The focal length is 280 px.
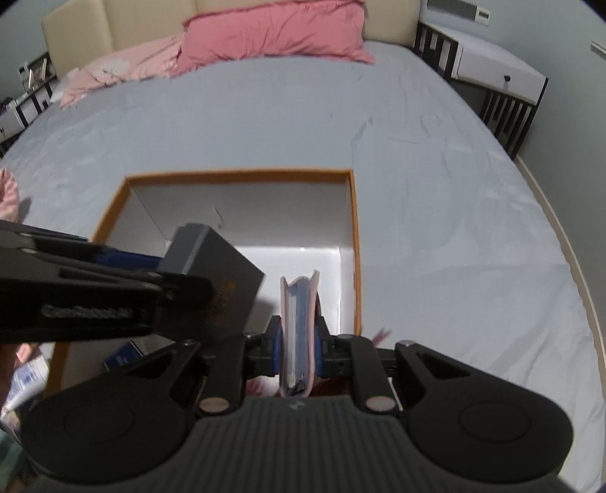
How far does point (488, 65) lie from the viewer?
2.182 ft

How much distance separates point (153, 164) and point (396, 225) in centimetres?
41.1

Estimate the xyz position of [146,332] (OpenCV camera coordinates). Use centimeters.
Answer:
(-6.2, 3.1, 10.0)

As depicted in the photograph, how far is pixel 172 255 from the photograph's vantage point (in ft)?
0.507

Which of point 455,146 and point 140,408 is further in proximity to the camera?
point 455,146

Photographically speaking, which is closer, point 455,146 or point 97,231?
point 97,231

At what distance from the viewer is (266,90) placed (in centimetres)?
58.0

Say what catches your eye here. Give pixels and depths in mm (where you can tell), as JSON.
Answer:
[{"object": "pink-covered notebook", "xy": [299, 325]}, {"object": "box", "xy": [242, 173], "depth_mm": 221}, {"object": "pale blue sheet", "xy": [264, 125], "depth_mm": 481}, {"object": "white nightstand", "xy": [496, 72], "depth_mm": 676}]

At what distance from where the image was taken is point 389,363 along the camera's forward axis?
8.4 centimetres

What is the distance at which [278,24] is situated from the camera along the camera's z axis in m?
0.740

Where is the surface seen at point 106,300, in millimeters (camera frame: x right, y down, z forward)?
(-67, 15, 81)

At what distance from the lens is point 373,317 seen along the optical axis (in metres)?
0.274

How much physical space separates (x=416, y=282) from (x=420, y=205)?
12.4 centimetres

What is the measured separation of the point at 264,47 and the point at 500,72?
2.828ft

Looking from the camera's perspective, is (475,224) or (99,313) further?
(475,224)

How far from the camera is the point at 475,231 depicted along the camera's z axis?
0.337m

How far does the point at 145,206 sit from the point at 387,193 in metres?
0.306

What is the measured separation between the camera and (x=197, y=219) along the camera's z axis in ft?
0.906
